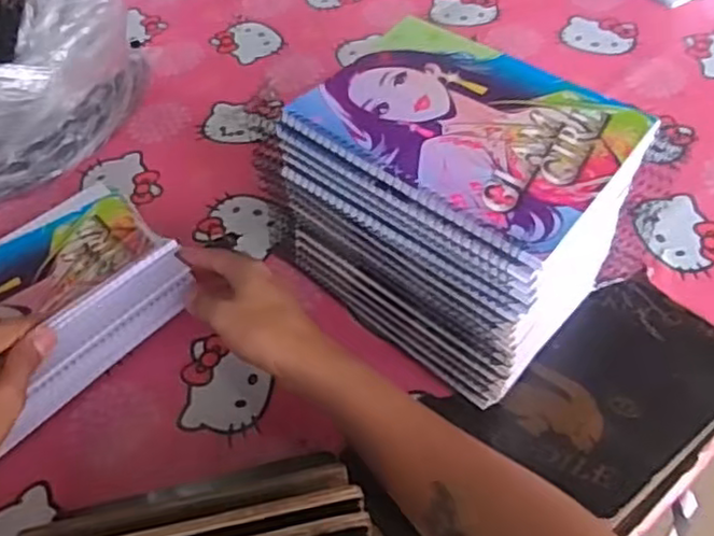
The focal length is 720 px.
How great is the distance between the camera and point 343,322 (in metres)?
0.61

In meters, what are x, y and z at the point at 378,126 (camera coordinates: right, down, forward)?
(0.014, -0.095, 0.473)

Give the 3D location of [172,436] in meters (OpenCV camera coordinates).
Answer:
(-0.137, 0.121, 0.547)

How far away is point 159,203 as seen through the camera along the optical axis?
68.8 centimetres

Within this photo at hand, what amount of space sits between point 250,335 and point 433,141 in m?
0.18

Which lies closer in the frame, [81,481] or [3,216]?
[81,481]

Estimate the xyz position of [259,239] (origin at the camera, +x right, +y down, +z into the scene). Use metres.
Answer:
(-0.090, -0.028, 0.656)

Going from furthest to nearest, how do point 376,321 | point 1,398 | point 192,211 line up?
1. point 192,211
2. point 376,321
3. point 1,398

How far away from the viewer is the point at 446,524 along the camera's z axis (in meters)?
0.43

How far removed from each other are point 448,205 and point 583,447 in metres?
0.22

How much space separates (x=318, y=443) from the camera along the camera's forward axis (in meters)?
0.54

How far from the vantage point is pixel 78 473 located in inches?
20.93

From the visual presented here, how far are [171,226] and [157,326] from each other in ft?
0.40

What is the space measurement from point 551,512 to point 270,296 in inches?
8.47

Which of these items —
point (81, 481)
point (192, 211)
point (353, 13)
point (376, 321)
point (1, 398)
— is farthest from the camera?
point (353, 13)

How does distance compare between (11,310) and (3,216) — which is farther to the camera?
(3,216)

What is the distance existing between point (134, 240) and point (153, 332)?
0.08m

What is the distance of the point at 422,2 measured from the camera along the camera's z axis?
88.8cm

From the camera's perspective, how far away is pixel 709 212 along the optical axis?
26.54 inches

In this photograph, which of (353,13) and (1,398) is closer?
(1,398)

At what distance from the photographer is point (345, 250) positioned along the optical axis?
1.819 ft

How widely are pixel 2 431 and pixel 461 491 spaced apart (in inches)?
10.80

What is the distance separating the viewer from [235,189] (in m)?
0.70
